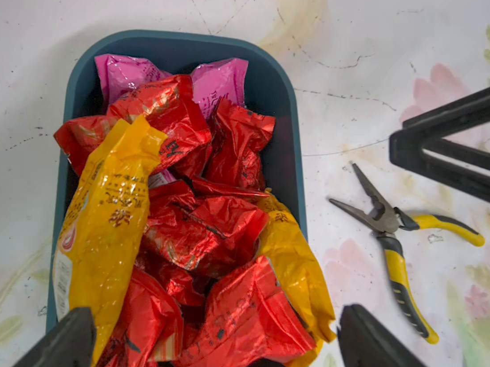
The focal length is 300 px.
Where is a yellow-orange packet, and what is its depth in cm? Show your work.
Pixel: (108, 208)
Opposite edges: (60, 230), (137, 252)
Span in the image = sqrt((137 - 60)^2 + (252 - 230)^2) = 80 px
Real span: about 3.9 cm
Depth = focal length * real span / span in the image = 300 * 3.9 / 80 = 14.6 cm
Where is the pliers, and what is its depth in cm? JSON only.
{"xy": [386, 217], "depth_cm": 28.3}
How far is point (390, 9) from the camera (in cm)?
34.7
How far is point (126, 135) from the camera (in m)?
0.15
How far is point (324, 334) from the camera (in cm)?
16.2
